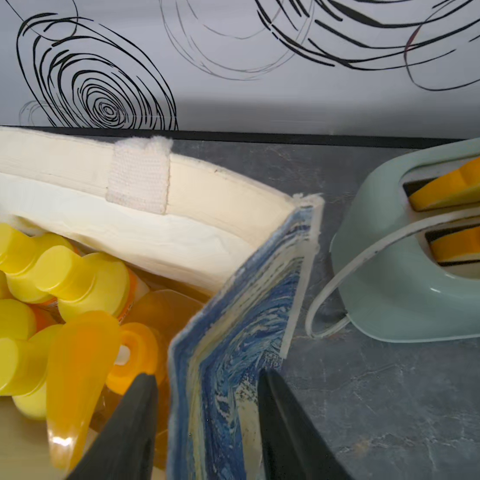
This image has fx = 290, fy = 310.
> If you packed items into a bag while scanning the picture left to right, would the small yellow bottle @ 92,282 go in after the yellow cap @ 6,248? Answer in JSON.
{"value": "yes"}
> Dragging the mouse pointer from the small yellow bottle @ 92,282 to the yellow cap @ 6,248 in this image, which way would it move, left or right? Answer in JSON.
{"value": "left"}
